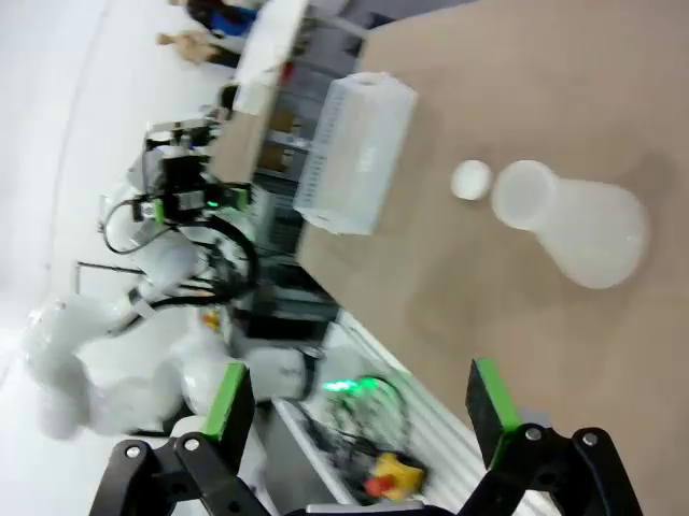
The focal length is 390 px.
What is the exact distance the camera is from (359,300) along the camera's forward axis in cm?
69.1

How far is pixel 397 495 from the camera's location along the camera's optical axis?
62.3cm

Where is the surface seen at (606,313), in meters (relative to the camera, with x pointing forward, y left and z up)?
(0.318, -0.254, -0.050)

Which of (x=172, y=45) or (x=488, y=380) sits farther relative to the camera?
(x=172, y=45)

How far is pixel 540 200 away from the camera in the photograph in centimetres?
23.0

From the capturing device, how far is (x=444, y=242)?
0.532 m

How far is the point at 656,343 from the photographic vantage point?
0.877 feet

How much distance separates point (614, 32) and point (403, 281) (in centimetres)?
46.5

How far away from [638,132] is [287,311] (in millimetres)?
1957

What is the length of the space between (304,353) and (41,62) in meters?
4.915

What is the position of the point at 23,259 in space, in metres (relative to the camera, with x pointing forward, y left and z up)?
(3.581, 3.955, 0.032)

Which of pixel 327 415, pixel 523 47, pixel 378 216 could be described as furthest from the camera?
pixel 327 415

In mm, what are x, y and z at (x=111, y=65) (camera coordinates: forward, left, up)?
(3573, 2770, 2329)

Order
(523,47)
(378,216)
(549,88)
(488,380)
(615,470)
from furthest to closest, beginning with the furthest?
(378,216) → (523,47) → (549,88) → (488,380) → (615,470)

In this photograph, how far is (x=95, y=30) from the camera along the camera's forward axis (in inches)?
131.28

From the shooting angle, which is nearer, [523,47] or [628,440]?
[628,440]

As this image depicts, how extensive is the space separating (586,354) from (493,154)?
0.909 feet

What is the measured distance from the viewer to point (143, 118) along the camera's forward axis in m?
3.969

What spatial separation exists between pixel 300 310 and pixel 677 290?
201.3 cm

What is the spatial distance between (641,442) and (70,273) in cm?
522.4

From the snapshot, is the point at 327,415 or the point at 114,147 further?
the point at 114,147

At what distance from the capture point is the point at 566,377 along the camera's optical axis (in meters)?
0.343

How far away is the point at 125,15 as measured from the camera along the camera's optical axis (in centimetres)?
345.5
